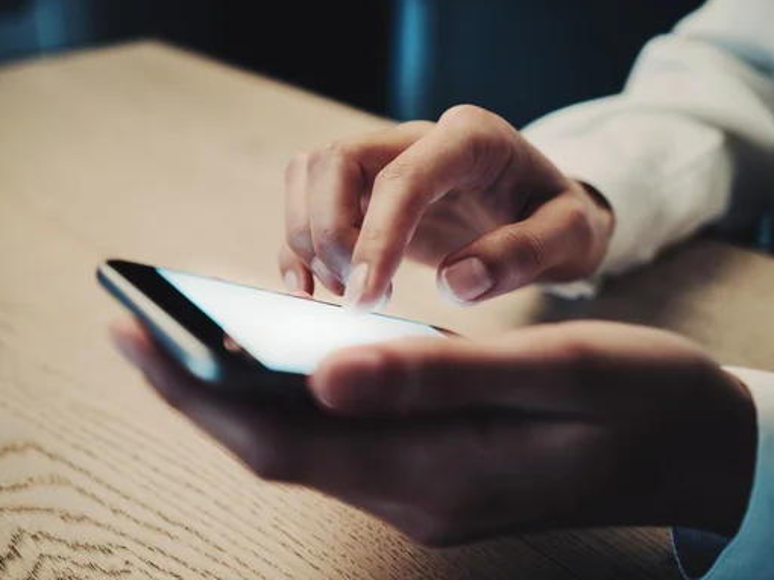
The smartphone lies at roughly 0.439 m from the camera.
